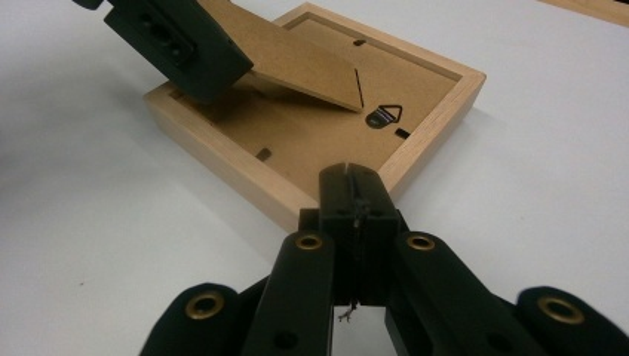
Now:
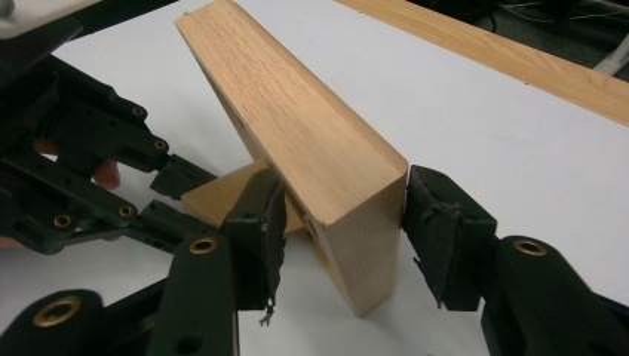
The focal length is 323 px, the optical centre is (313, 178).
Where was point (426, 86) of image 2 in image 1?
[411, 0]
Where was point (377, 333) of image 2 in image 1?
hidden
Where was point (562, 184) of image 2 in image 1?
[563, 75]
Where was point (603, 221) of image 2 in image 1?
[608, 103]
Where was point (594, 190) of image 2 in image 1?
[594, 78]
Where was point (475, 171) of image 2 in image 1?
[473, 68]
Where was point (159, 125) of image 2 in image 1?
[115, 45]
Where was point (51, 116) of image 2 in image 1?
out of view
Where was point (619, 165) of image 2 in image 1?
[615, 56]
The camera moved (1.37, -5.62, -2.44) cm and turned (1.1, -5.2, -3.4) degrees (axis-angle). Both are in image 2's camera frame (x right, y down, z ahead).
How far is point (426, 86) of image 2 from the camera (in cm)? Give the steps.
Same point in image 1: (411, 0)
Lens distortion: small
Corrected for the turn = (411, 0) rotated by (-1.1, 5.2, 3.4) degrees = (453, 9)
Shift in y = 9 − 86 = -77 px
Pixels from centre = 9 − 178 = -169 px
Depth = (focal length × move down − pixels from centre × move ahead) ÷ shift = (323 × (-5.62) − (-169) × (-2.44)) ÷ (-77) = (-1815.26 − 412.36) ÷ (-77) = -2227.62 ÷ (-77) = 28.9 cm
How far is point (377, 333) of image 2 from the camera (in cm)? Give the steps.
Same point in image 1: hidden, so can't triangulate
Depth ≈ 16.5 cm
